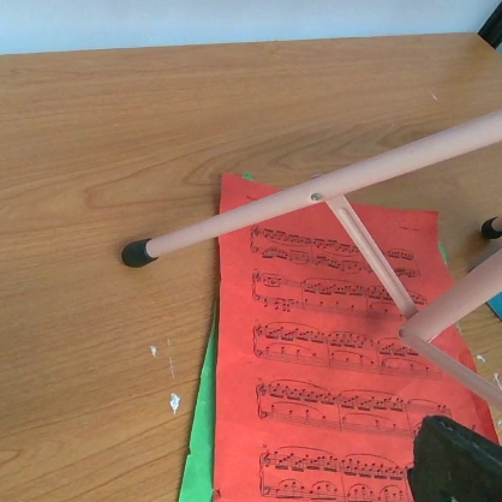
If the aim is to nudge the red paper sheet-music page near (324, 398) so it ends up nearer the green page near (196, 494), should the gripper contact the red paper sheet-music page near (324, 398) on its left or right side from the camera's perspective? Answer: right
If a waterline drawn on the image rose steadily from its bottom edge, which of the green page near (196, 494) or the red paper sheet-music page near (324, 398) would it reach first? Answer: the green page
So that the arms' paths don't cross, which object should the left-hand arm in the image handle, the green page near (196, 494) or the red paper sheet-music page near (324, 398)? Answer: the green page
